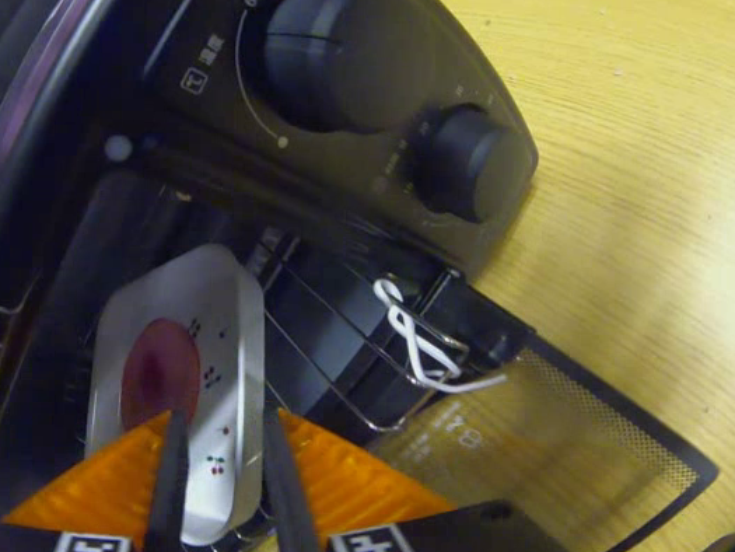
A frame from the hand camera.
the white rectangular plate at (212,310) vs the spot at pixel (385,58), which is further away
Answer: The white rectangular plate at (212,310)
the spot at pixel (541,467) vs the spot at pixel (294,194), which is further away
Answer: The spot at pixel (541,467)
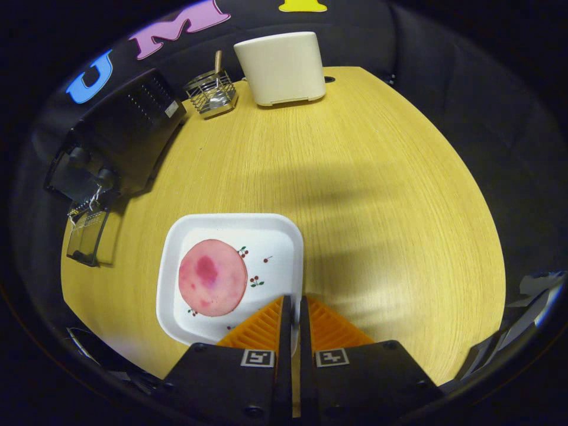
the spot at pixel (326,289) vs the white square plate at (281,227), which is further away
Answer: The white square plate at (281,227)
